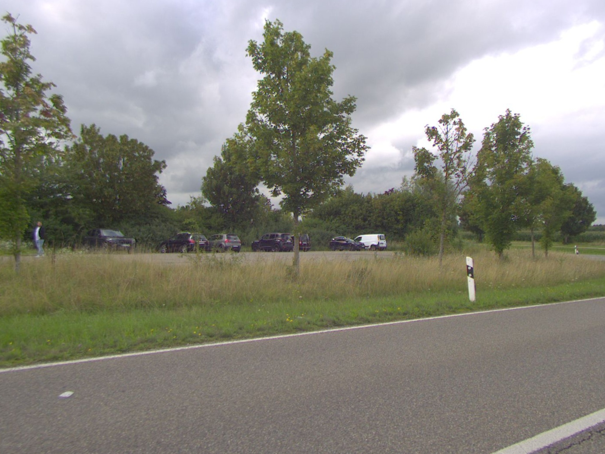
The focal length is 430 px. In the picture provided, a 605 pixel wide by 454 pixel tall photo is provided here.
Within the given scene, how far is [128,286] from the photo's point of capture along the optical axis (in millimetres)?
9429

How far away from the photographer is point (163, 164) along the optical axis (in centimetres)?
3717

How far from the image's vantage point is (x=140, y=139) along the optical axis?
124 feet

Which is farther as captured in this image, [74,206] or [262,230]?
[262,230]

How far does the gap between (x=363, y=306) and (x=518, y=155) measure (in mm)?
18644

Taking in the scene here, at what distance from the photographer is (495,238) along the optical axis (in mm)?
22708

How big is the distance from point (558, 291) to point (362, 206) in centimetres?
4643

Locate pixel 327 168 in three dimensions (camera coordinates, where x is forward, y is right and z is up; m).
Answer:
(12.46, 0.70, 1.63)

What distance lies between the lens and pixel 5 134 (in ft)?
32.1

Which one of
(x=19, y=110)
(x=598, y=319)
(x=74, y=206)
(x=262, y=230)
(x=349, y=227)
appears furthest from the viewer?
(x=349, y=227)

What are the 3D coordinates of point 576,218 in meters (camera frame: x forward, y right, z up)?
(73.10, 45.11, 1.31)

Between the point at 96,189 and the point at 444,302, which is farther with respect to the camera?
the point at 96,189

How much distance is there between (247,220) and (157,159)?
12.4 metres

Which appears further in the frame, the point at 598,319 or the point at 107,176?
the point at 107,176

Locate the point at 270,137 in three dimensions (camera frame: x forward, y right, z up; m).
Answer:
(12.19, -0.95, 2.47)

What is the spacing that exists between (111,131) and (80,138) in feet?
9.49

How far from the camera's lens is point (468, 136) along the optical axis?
17.6 metres

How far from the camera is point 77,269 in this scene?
10.2 m

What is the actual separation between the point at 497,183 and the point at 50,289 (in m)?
20.1

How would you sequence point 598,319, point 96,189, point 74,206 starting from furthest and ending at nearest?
point 96,189
point 74,206
point 598,319

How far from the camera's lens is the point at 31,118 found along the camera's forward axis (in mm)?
9074

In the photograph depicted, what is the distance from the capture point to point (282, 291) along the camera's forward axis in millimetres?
10262

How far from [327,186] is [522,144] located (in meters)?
13.3
